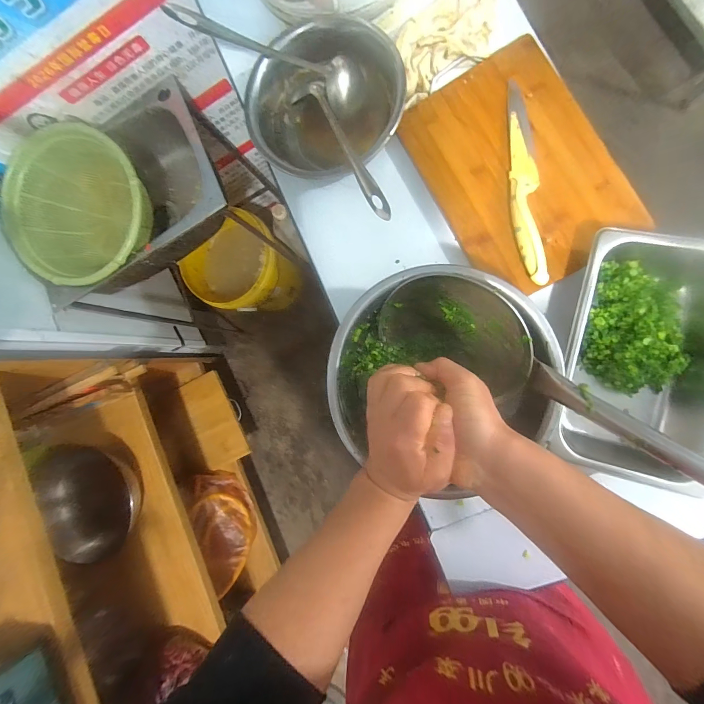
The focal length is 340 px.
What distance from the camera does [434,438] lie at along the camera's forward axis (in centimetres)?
27.4

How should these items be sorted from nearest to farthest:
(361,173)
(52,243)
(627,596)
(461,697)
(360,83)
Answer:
(627,596), (461,697), (361,173), (360,83), (52,243)

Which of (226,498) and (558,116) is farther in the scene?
(226,498)

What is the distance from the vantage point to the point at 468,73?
1.427 feet

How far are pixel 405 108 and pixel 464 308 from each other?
293 millimetres

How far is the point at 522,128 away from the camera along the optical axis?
41.2 cm

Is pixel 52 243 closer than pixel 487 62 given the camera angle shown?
No

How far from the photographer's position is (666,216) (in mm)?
1243

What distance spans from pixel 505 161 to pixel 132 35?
2.422 ft

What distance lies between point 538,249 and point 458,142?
0.180m

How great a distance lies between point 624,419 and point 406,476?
202 millimetres

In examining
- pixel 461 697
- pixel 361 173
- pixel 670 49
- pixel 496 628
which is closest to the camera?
pixel 461 697

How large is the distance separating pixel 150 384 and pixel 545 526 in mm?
1285

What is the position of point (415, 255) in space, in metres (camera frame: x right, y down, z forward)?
(0.089, -0.135, 0.464)

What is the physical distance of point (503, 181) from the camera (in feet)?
1.369

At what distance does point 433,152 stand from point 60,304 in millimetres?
841

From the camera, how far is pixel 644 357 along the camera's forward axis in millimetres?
381

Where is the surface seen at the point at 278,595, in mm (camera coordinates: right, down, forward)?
(-56, 188, 269)

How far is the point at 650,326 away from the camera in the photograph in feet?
1.213

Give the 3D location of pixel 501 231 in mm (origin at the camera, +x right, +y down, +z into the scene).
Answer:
(191, -153, 419)

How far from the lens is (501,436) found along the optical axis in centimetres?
26.6

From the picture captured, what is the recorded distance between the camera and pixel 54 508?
2.763 feet

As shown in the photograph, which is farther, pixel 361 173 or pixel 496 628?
pixel 361 173
